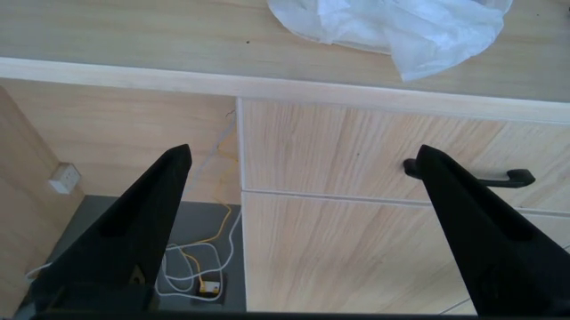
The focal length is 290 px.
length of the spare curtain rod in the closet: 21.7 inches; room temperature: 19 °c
Give me the depth of the drawer handle at x=508, y=183.
Answer:
approx. 29.1 cm
How far off is the point at x=292, y=29 from whoever took this picture?
Answer:
approx. 25.3 cm
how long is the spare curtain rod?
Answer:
21.7 inches
Is it the case that the point at x=214, y=49 lies farther from the camera than the point at x=467, y=16? Write 1 for yes and 0 for no.
Answer:
1
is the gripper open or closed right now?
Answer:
it's open
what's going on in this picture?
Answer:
a gripper is in front of a light wooden desk with drawers, with some crumpled white plastic on top and loose cables down on the left.
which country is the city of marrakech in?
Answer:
morocco
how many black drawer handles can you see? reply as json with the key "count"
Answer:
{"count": 1}
Give me the direct distance from the drawer handle at x=508, y=183 to the point at x=393, y=252.
Answer:
approx. 19.8 cm
